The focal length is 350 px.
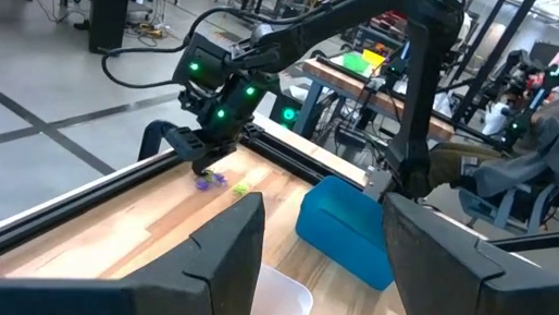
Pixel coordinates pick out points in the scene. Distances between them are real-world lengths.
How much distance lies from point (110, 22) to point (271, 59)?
10.028 ft

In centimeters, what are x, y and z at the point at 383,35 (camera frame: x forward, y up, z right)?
(278.0, 98.2, 83.9)

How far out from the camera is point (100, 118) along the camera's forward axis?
7.361ft

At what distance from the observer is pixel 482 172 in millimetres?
1839

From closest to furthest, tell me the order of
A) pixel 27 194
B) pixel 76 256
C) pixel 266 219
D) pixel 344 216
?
pixel 76 256, pixel 266 219, pixel 344 216, pixel 27 194

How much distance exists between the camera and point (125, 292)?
36 millimetres

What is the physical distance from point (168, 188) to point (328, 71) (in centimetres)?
130.7

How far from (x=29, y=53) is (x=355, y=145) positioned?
8.202 feet

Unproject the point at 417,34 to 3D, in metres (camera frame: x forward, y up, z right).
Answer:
(0.507, 0.182, 0.204)

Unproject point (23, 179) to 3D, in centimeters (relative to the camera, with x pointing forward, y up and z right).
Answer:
(160.8, -9.6, -113.9)

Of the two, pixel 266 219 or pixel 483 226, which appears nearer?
pixel 266 219

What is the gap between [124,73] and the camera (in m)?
2.899

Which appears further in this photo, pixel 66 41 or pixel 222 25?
pixel 222 25

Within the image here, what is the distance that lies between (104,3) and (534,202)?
331.9 cm

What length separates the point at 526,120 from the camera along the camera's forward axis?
1521 mm

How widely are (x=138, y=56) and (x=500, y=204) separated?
314.5 cm

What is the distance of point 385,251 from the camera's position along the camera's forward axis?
500 mm

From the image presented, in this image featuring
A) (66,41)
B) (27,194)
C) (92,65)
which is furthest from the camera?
(66,41)

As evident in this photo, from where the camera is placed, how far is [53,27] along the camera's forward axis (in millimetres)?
3182

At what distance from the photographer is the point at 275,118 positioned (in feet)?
7.656

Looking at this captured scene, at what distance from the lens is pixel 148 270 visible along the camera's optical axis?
0.206 ft

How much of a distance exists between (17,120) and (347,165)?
193.2 cm

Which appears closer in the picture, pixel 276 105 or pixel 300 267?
pixel 300 267
